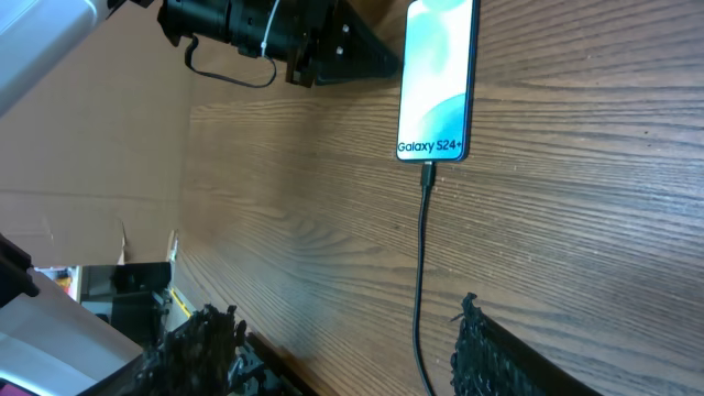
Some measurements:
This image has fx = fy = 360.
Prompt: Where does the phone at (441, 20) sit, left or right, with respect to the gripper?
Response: right

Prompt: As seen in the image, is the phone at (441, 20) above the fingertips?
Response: yes

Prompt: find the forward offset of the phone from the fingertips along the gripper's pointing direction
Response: ~289 mm

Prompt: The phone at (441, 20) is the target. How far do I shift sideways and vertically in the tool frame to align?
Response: right by 82 mm and up by 83 mm

